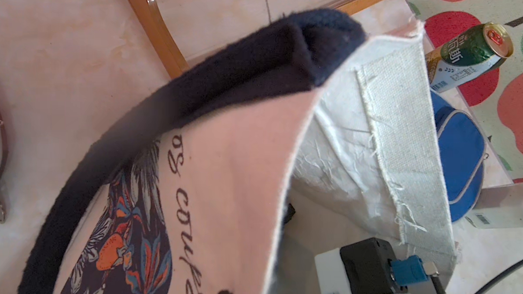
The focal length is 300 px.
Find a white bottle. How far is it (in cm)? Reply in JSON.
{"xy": [512, 205], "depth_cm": 39.6}
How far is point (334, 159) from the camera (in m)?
0.221
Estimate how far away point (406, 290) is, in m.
0.191
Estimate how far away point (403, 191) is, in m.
0.215
